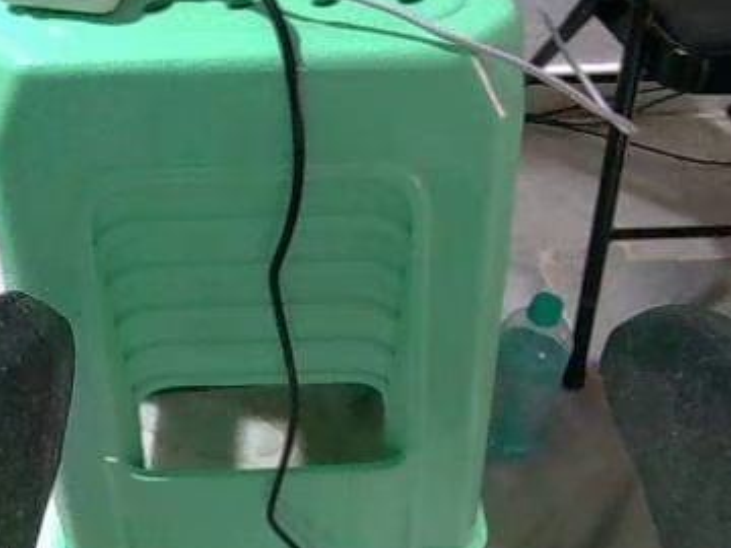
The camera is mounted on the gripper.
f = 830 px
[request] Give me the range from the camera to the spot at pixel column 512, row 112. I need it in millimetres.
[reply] It's about 395 mm away.
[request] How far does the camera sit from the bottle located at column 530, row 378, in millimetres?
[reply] Close to 787 mm.
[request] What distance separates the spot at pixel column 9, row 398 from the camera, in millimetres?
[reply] The spot at pixel column 9, row 398 sits about 73 mm away.
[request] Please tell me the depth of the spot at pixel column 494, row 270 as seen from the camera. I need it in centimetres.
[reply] 45.3 cm from the camera.
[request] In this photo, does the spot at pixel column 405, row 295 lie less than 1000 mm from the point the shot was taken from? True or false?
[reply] True.
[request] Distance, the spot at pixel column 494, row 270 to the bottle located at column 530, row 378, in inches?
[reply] Around 14.1 in.
